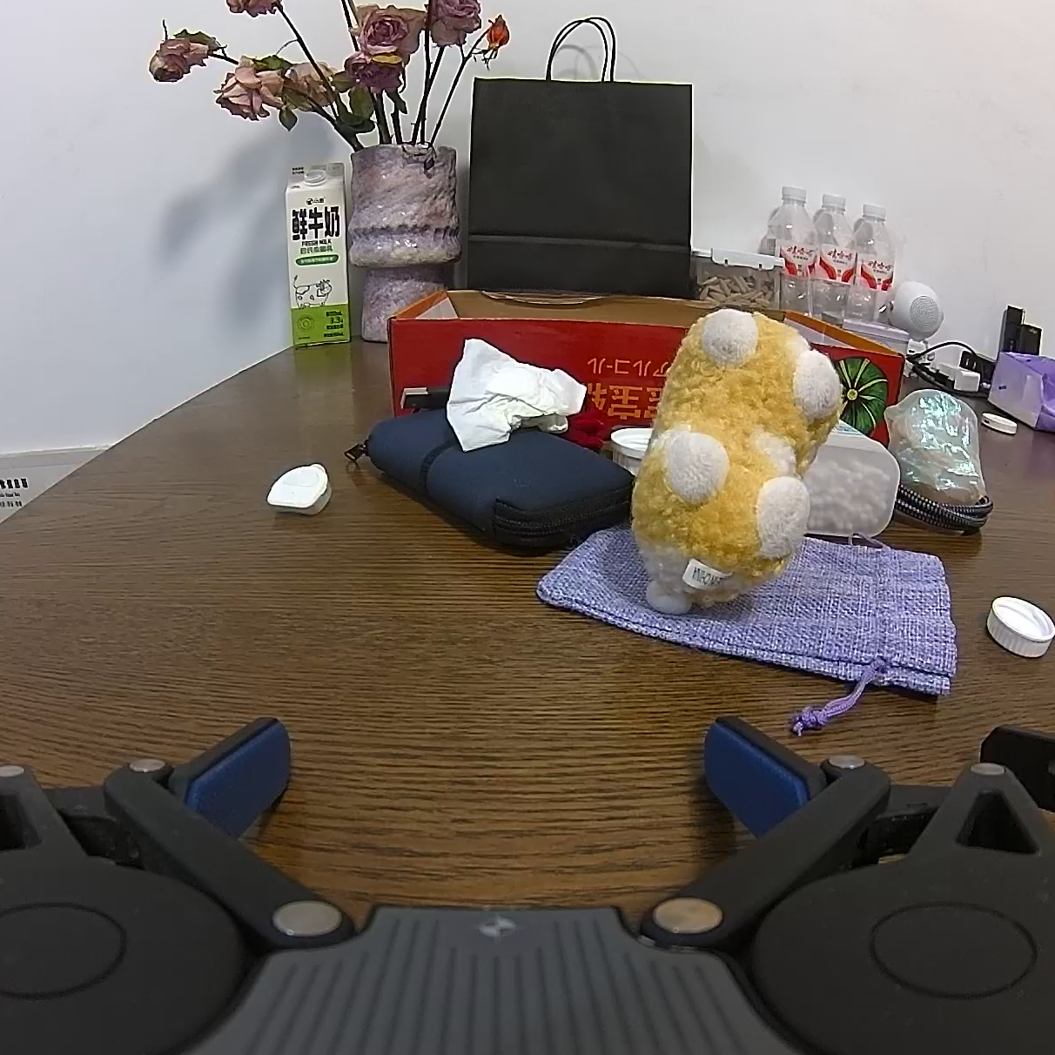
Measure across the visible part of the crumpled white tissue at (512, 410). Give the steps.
Actual size ≈ 5.5 cm
Edges: (451, 387), (563, 429)
Apparent size = √((563 - 451)² + (429 - 387)²) = 120 px
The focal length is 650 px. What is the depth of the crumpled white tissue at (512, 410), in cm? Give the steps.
Depth = focal length × actual size / apparent size = 650 × 5.5 / 120 = 29.8 cm
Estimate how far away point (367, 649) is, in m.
0.20
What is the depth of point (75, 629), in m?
0.20
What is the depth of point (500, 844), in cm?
13.4
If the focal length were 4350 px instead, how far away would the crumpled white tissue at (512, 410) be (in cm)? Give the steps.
Depth = focal length × actual size / apparent size = 4350 × 5.5 / 120 = 199.4 cm
